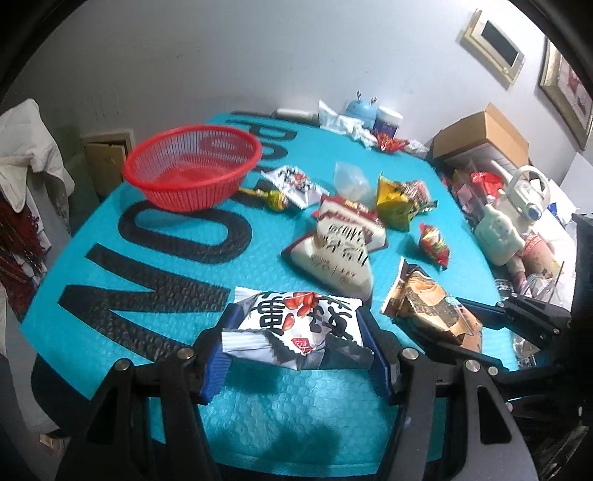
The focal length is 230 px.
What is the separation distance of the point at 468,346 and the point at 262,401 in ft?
0.490

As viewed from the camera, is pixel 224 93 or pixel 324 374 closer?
pixel 324 374

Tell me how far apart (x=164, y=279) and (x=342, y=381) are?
0.178m

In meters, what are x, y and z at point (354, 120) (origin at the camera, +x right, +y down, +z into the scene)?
(0.148, -0.329, 0.492)

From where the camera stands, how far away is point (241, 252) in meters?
0.224

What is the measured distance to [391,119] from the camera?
1.604 feet

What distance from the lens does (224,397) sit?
0.132m

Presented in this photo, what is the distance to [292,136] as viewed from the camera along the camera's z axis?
44.9 cm

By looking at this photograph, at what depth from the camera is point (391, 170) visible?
16.80 inches

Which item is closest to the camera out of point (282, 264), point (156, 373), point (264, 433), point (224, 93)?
point (156, 373)

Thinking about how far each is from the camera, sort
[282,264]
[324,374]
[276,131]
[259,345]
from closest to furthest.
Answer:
[259,345] < [324,374] < [282,264] < [276,131]

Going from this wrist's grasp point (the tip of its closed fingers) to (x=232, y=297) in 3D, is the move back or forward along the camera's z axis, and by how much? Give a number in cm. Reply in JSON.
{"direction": "forward", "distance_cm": 5.9}

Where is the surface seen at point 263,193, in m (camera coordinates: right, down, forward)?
(-0.039, -0.071, 0.273)

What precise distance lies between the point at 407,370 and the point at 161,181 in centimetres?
34.3

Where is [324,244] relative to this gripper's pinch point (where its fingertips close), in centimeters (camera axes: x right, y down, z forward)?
(2.5, -4.0, 6.6)

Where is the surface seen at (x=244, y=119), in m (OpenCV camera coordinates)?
(-0.126, -0.324, 0.485)

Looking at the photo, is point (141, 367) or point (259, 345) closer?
point (141, 367)

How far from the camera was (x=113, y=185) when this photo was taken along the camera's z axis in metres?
0.761

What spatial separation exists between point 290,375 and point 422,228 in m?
0.235

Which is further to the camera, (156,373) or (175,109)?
(175,109)

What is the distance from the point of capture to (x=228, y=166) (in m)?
0.321

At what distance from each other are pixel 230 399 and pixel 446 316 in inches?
6.31

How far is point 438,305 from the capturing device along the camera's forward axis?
12.6 centimetres

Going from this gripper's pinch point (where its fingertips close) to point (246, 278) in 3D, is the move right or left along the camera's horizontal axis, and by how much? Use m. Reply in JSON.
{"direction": "left", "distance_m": 0.045}

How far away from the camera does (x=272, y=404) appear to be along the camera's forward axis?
13.6 cm

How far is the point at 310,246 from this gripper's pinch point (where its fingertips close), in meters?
0.084

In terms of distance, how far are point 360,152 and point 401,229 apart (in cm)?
25.0
